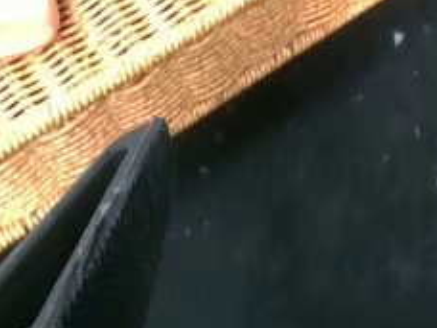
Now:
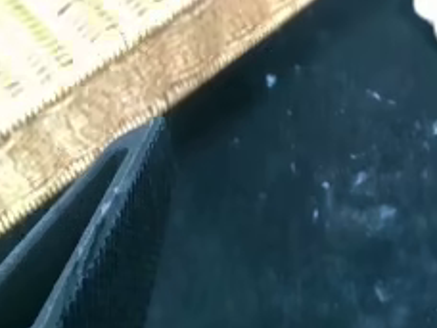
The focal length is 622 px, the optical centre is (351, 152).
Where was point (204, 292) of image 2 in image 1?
[320, 250]
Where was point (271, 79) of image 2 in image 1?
[398, 37]
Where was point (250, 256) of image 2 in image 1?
[368, 218]
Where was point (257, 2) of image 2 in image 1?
out of view
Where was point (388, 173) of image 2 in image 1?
out of view
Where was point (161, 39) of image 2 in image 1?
out of view
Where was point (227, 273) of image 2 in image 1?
[344, 233]
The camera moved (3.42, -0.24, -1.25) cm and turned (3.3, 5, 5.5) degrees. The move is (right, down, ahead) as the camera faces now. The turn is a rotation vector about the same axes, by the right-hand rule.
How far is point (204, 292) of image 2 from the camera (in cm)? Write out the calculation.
Same point in image 1: (320, 250)
Lens distortion: small
With the camera's turn undone = (320, 250) rotated by (-3.3, -5, -5.5) degrees = (276, 293)
Disparity in x = 276 - 204 = 72 px
Pixels from centre = 276 - 351 = -75 px
Depth = (focal length * move right - pixels from centre * move ahead) / disparity = (622 * 3.42 - (-75) * (-1.25)) / 72 = (2127.24 - 93.75) / 72 = 2033.49 / 72 = 28.2 cm
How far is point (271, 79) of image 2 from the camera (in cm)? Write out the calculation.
Same point in image 1: (398, 37)
Lens distortion: small
With the camera's turn undone = (398, 37) rotated by (-3.3, -5, -5.5) degrees = (334, 73)
Disparity in x = 334 - 271 = 63 px
Pixels from centre = 334 - 351 = -17 px
Depth = (focal length * move right - pixels from centre * move ahead) / disparity = (622 * 3.42 - (-17) * (-1.25)) / 63 = (2127.24 - 21.25) / 63 = 2105.99 / 63 = 33.4 cm
